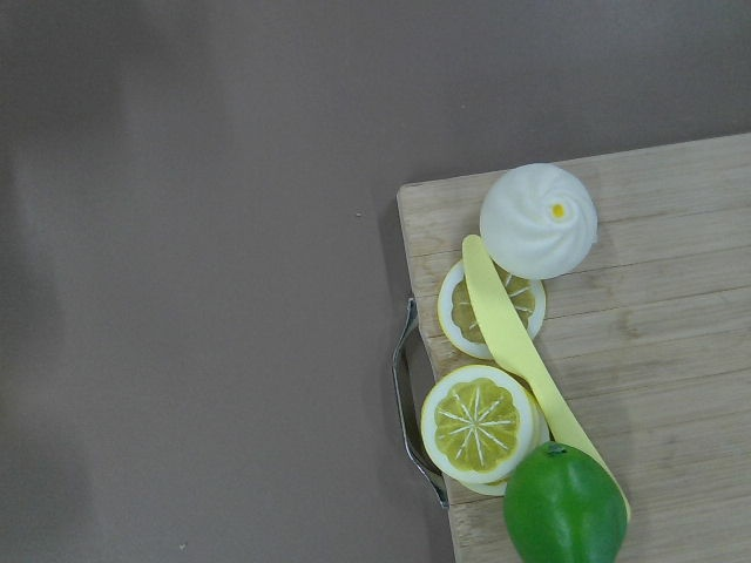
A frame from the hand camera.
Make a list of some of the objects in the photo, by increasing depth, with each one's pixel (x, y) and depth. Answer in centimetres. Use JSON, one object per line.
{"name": "green lime", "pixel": [561, 506], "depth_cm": 24.5}
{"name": "lemon slice", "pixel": [478, 422], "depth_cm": 27.7}
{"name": "lemon slice", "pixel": [542, 434], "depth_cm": 28.3}
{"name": "yellow plastic knife", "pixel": [506, 337], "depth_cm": 28.8}
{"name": "lemon slice", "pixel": [457, 318], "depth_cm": 29.2}
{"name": "wooden cutting board", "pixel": [647, 343], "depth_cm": 30.0}

